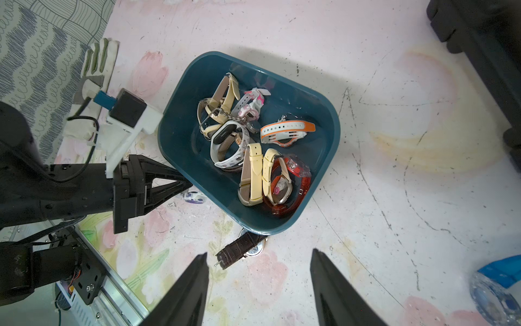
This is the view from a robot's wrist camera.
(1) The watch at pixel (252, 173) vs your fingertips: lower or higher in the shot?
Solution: higher
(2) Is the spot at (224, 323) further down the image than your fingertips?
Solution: yes
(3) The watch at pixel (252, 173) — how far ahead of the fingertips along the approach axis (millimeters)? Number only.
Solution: 133
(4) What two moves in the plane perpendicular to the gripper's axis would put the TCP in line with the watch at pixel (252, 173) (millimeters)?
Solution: left 8, then down 27
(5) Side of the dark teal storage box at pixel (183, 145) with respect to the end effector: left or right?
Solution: left
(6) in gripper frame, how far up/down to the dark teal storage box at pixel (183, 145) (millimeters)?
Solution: down 32
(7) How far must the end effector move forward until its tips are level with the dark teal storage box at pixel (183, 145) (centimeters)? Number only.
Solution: 22.9
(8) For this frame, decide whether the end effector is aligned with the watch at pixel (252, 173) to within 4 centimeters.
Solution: yes
